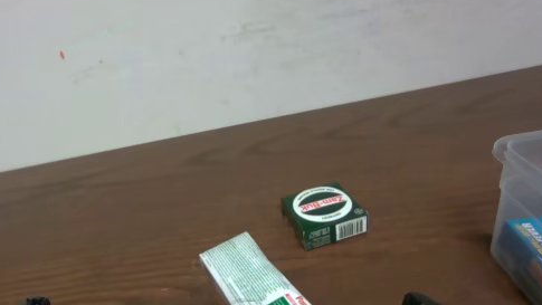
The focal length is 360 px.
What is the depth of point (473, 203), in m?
0.35
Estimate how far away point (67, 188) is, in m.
0.54
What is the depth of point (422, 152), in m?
0.44
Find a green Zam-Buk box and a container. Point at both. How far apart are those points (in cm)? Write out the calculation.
Green Zam-Buk box: pixel (327, 217), depth ≈ 33.5 cm
Container: pixel (531, 249), depth ≈ 24.6 cm
Gap in the image plane ≈ 11.4 cm
Depth gap = 33.5 - 24.6 = 8.9 cm
Total distance = sqrt(gap in the image plane^2 + depth gap^2) = sqrt(11.4^2 + 8.9^2) = 14.5 cm
